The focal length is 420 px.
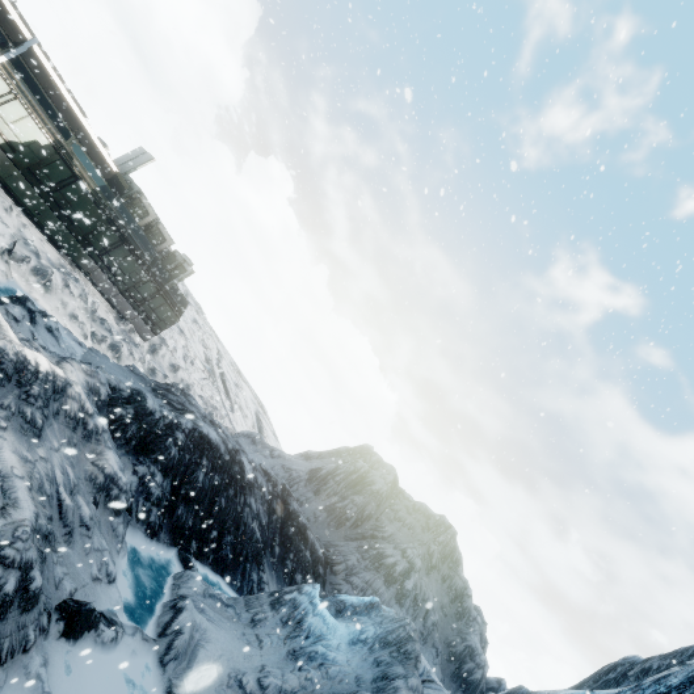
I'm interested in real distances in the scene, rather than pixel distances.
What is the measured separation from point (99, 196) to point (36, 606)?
19.7 meters

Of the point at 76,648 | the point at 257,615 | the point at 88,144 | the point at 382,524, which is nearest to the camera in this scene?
the point at 76,648

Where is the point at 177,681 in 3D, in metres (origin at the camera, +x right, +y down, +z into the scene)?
(-3.46, 6.84, 8.57)

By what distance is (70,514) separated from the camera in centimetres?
810

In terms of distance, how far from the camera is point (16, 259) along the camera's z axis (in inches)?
606

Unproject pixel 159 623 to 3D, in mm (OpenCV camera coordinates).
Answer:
(-4283, 6312, 9534)

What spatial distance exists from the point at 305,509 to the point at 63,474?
25.2 metres

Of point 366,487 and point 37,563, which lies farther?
point 366,487

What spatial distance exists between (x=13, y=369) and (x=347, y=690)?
423 inches

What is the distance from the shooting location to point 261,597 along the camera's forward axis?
1254 cm

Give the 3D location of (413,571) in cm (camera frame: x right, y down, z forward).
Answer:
(436, 1470, 2787)

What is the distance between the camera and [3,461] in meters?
6.71

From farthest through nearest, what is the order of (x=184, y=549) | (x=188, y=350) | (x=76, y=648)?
(x=188, y=350) → (x=184, y=549) → (x=76, y=648)

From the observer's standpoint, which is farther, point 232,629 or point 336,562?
point 336,562

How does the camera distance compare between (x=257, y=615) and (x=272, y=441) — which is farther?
(x=272, y=441)

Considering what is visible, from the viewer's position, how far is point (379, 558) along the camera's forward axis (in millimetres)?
27663

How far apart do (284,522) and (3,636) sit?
749 inches

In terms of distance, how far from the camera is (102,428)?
35.4ft

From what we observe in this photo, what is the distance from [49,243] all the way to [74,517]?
16.7 meters

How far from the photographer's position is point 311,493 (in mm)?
32938

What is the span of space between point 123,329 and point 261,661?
19.0 m

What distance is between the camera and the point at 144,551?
38.0 ft

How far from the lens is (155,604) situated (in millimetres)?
10551
